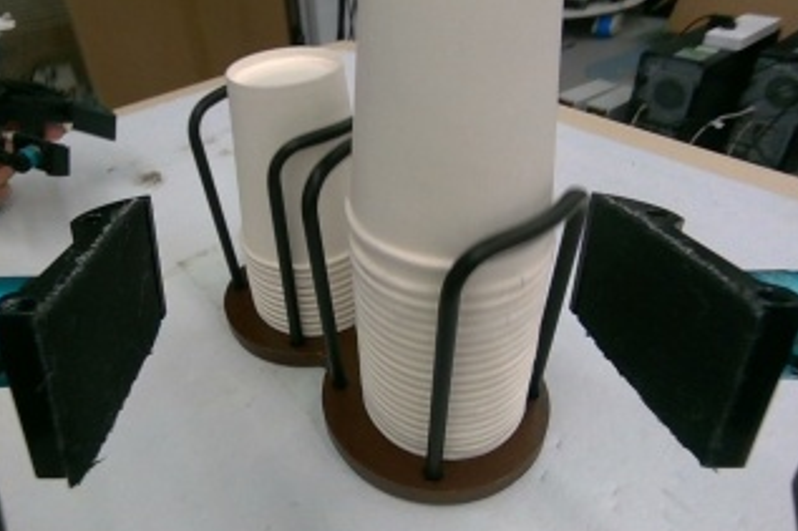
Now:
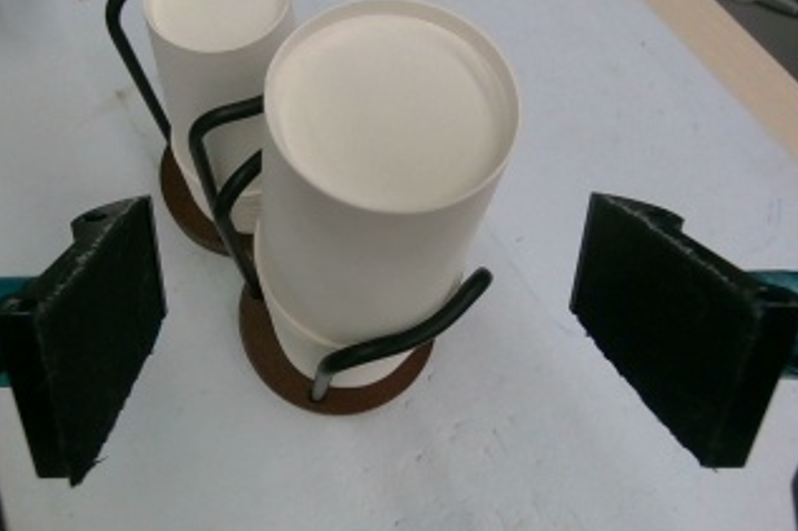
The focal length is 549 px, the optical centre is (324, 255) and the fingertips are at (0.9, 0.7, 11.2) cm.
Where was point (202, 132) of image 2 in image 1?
[279, 165]
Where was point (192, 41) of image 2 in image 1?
[268, 82]
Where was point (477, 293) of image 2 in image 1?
[572, 203]
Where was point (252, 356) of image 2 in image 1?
[346, 445]
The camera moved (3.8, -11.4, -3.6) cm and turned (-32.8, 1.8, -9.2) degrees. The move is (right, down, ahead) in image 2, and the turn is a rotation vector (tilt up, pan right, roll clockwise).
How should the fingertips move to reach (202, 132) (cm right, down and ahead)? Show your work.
In image 1: (279, 165)
Lens distortion: small
Corrected for the turn = (279, 165) rotated by (32.8, -1.8, 9.2) degrees = (295, -252)
Disparity in y = -252 - 132 = -384 px
Pixels from centre = -252 - 255 = -507 px
Depth = (focal length * move down - pixels from centre * move ahead) / disparity = (549 * (-11.4) - (-507) * (-3.6)) / (-384) = (-6258.6 - 1825.2) / (-384) = -8083.8 / (-384) = 21.1 cm
Right of the camera = (x - centre x) * depth / focal length = (202 - 324) * 21.1 / 549 = -4.7 cm
Down from the camera = (y - centre y) * depth / focal length = (132 - 255) * 21.1 / 549 = -4.7 cm
Offset = (right, down, depth) - fingertips = (-4.7, -4.7, 21.1) - (0.9, 0.7, 11.2) = (-5.6, -5.4, 9.9) cm
Between the fingers? no
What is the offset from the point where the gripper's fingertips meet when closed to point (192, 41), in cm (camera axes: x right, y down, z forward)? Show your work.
In image 1: (268, 82)
Lens distortion: small
Corrected for the turn = (268, 82) rotated by (32.8, -1.8, 9.2) degrees = (295, -421)
Disparity in y = -421 - 41 = -462 px
Pixels from centre = -421 - 255 = -676 px
Depth = (focal length * move down - pixels from centre * move ahead) / disparity = (549 * (-11.4) - (-676) * (-3.6)) / (-462) = (-6258.6 - 2433.6) / (-462) = -8692.2 / (-462) = 18.8 cm
Right of the camera = (x - centre x) * depth / focal length = (192 - 324) * 18.8 / 549 = -4.5 cm
Down from the camera = (y - centre y) * depth / focal length = (41 - 255) * 18.8 / 549 = -7.3 cm
Offset = (right, down, depth) - fingertips = (-4.5, -7.3, 18.8) - (0.9, 0.7, 11.2) = (-5.4, -8.0, 7.6) cm
Between the fingers? no
